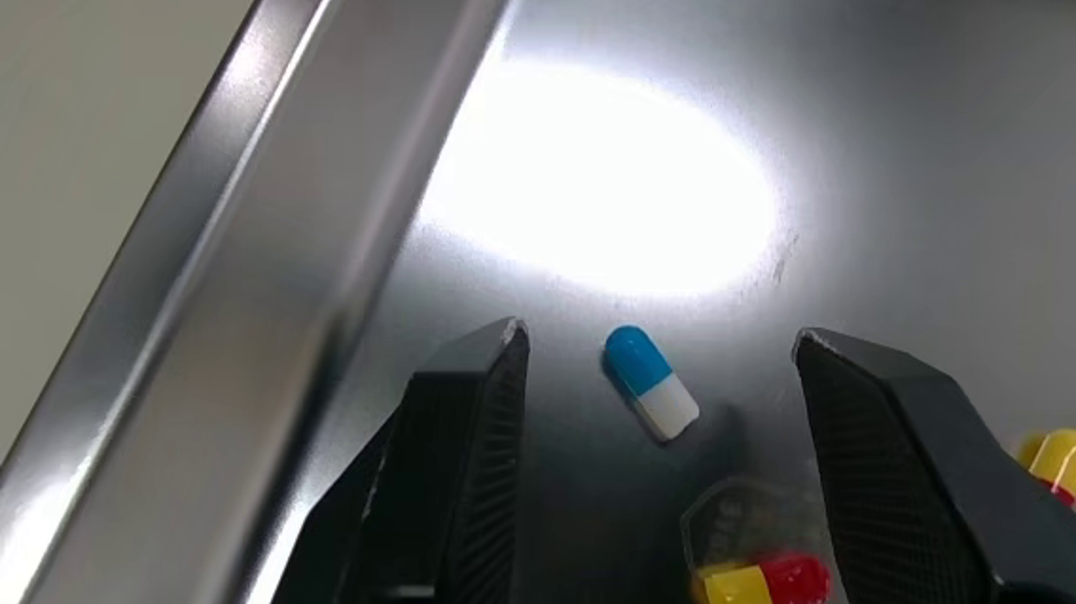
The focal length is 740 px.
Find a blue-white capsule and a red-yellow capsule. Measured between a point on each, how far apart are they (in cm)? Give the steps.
Blue-white capsule: pixel (646, 375), depth ≈ 11.8 cm
Red-yellow capsule: pixel (1058, 455), depth ≈ 12.4 cm
Difference across the image ≈ 7.1 cm
Depth difference = 12.4 − 11.8 = 0.6 cm
Distance = √(difference across the image² + depth difference²) = √(7.1² + 0.6²) = 7.1 cm
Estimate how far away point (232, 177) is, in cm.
10.4
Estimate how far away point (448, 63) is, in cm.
13.1
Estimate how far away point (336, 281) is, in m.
0.119
